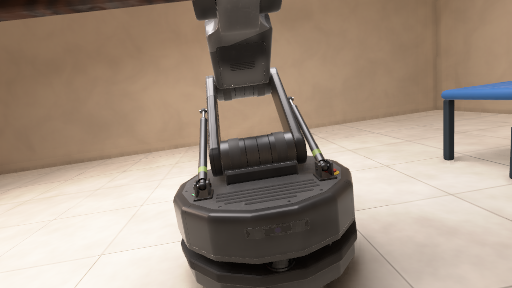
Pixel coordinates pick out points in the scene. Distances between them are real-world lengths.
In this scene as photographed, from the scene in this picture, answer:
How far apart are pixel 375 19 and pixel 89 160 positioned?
362.9 centimetres

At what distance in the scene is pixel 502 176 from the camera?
44.96 inches

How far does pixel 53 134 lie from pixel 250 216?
3.236 m

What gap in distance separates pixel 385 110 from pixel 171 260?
3095 mm

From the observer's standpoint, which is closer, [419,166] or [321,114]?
[419,166]

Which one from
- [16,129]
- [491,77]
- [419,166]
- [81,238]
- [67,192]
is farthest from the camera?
[16,129]

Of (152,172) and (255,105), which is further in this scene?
(255,105)

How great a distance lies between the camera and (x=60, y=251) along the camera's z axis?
1.018 metres

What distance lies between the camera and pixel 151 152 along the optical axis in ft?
9.920

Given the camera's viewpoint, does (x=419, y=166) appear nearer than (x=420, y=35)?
Yes

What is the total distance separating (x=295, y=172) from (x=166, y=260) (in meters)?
0.517

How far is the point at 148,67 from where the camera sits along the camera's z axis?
286.7 centimetres

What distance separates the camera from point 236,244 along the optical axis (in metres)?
0.567

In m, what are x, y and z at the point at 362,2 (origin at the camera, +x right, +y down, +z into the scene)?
(1.199, -1.593, 2.962)

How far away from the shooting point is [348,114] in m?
3.171

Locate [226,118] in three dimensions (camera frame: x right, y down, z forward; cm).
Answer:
(-34.1, -29.5, 304.2)

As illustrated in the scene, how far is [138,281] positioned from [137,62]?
8.574ft

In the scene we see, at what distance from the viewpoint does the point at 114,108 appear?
290.7 centimetres

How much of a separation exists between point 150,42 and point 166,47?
172 mm

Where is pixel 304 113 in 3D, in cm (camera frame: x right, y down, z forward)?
(57.5, -36.2, 311.8)

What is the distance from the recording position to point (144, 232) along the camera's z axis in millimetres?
1080

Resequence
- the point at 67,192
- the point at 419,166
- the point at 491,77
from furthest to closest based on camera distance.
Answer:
the point at 491,77
the point at 67,192
the point at 419,166

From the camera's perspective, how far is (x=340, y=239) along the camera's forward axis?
662 mm
